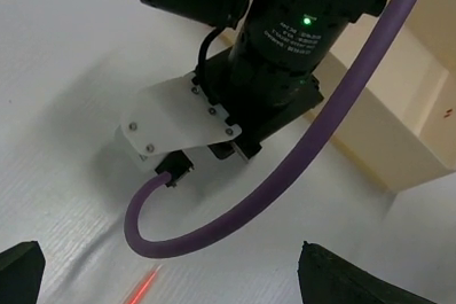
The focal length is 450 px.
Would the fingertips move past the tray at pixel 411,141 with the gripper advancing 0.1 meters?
nope
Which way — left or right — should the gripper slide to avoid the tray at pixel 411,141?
left
